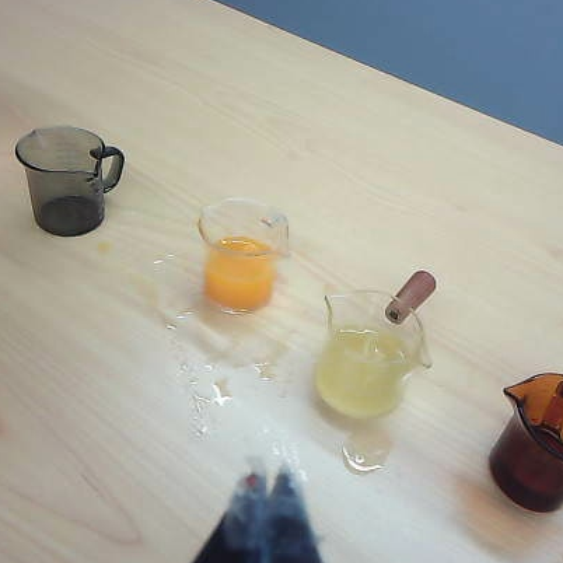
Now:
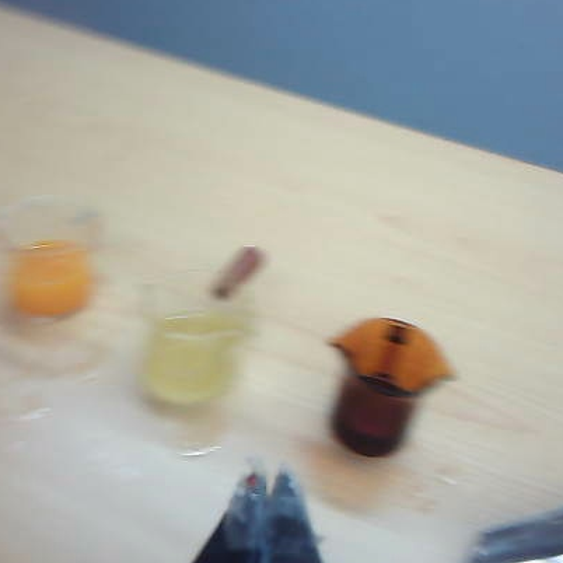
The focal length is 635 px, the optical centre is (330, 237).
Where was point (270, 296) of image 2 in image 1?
[436, 320]
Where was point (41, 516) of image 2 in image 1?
[223, 501]
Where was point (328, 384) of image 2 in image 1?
[487, 423]
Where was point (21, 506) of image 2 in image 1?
[207, 488]
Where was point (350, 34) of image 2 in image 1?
[541, 53]
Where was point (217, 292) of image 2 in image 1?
[392, 314]
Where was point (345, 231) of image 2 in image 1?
[513, 262]
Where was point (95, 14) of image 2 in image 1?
[287, 8]
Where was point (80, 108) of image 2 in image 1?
[267, 102]
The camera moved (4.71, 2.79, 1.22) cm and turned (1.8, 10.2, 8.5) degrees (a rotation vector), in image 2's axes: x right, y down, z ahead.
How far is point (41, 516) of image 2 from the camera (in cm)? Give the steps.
Match in image 1: (223, 501)
Lens distortion: small
Corrected for the turn = (223, 501) rotated by (-1.8, -10.2, -8.5) degrees = (145, 559)
Shift in x = 145 - 41 = 104 px
Pixels from centre = 145 - 330 = -185 px
Depth = (focal length × move right - pixels from centre × move ahead) / shift = (635 × 4.71 - (-185) × 1.22) / 104 = (2990.85 - (-225.7)) / 104 = 3216.55 / 104 = 30.9 cm
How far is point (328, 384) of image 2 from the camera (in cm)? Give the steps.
Match in image 1: (487, 423)
Lens distortion: small
Corrected for the turn = (487, 423) rotated by (-1.8, -10.2, -8.5) degrees = (399, 422)
Shift in x = 399 - 328 = 71 px
Pixels from centre = 399 - 330 = 69 px
Depth = (focal length × move right - pixels from centre × move ahead) / shift = (635 × 4.71 - 69 × 1.22) / 71 = (2990.85 - 84.18) / 71 = 2906.67 / 71 = 40.9 cm
